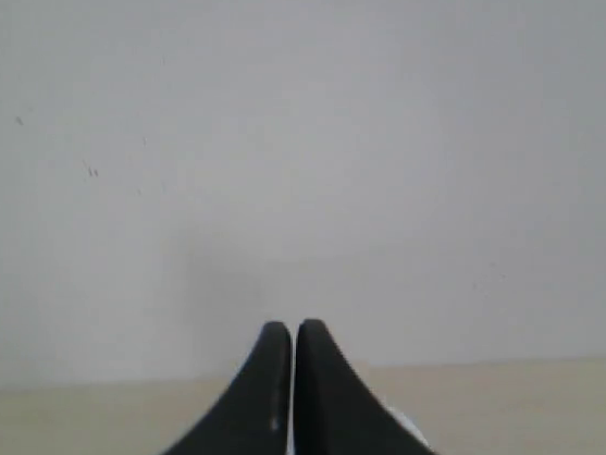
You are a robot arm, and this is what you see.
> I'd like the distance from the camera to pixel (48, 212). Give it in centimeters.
72.1 cm
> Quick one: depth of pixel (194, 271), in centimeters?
70.0 cm
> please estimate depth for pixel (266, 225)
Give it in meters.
0.658 m
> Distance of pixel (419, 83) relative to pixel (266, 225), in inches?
9.6 in
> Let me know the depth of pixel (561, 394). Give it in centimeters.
57.7 cm
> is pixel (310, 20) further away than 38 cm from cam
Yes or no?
yes
